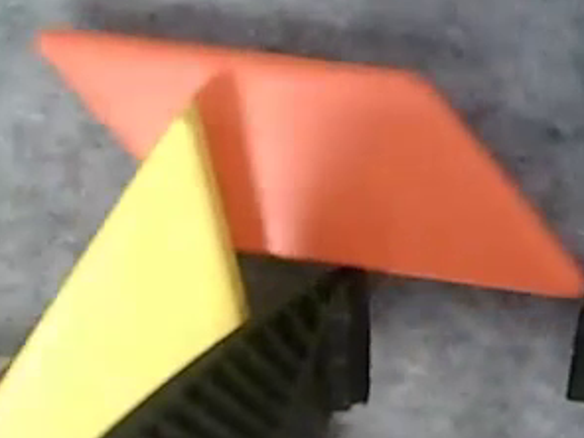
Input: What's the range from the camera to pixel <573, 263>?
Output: Maybe 11.3 cm.
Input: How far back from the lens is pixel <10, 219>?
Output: That's 13.5 cm.
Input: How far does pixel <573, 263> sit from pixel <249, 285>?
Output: Looks like 4.6 cm.
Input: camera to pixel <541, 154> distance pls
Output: I'd estimate 11.5 cm.
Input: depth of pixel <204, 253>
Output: Approximately 11.8 cm.
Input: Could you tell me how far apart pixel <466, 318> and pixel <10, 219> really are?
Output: Estimated: 6.6 cm.
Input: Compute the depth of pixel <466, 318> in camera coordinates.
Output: Somewhere near 12.3 cm.
